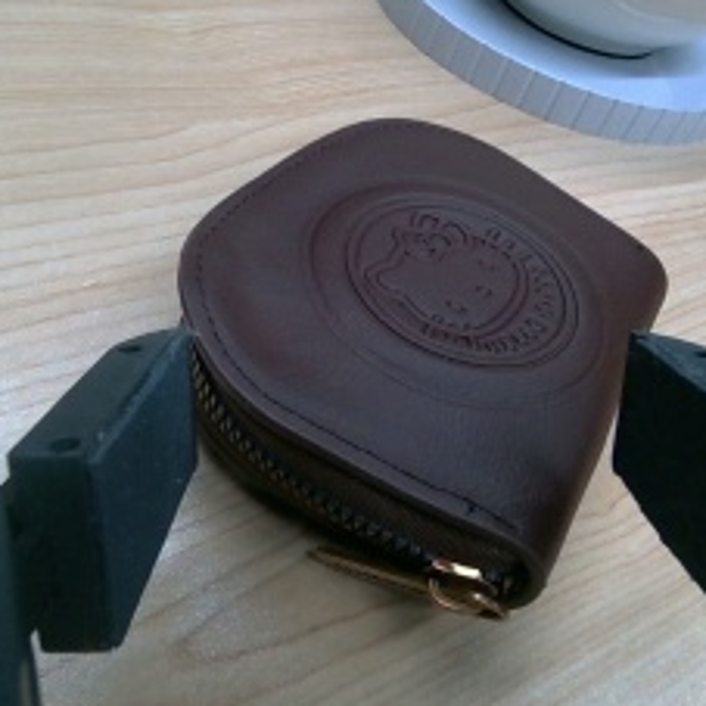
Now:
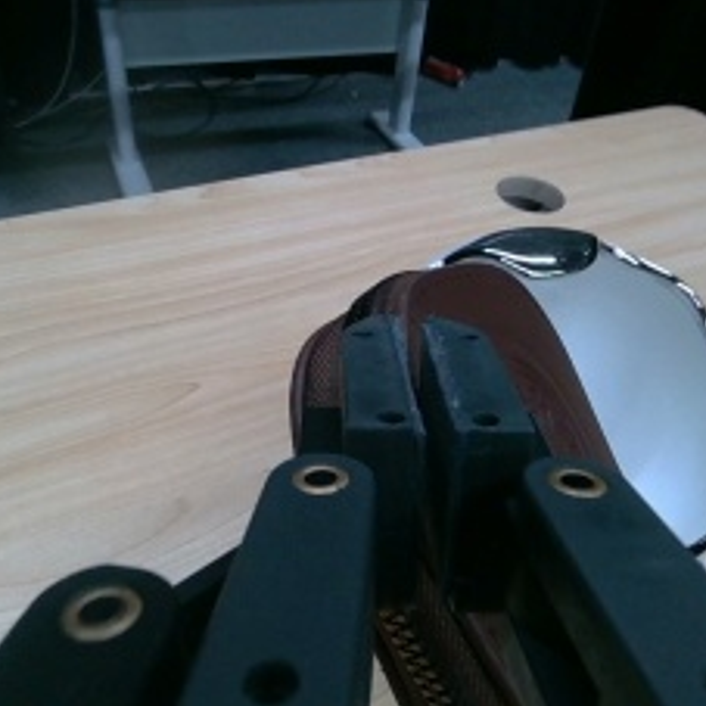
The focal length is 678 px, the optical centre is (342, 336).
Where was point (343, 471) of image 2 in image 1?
on the gripper
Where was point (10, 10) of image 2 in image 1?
out of view
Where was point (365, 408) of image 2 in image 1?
on the gripper
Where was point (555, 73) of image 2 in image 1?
out of view
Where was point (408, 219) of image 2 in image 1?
out of view
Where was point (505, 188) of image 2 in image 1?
out of view
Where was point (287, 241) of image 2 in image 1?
out of view
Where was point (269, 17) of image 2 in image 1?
out of view
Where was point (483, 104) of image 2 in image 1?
out of view
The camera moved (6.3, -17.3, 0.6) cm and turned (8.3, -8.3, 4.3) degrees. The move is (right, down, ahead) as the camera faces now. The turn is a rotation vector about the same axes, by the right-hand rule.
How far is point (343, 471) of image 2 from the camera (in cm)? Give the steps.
Match in image 1: it moves with the camera, so can't triangulate
Depth ≈ 7.3 cm
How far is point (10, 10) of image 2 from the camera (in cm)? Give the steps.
Match in image 1: out of view, so can't triangulate
Depth ≈ 158.4 cm
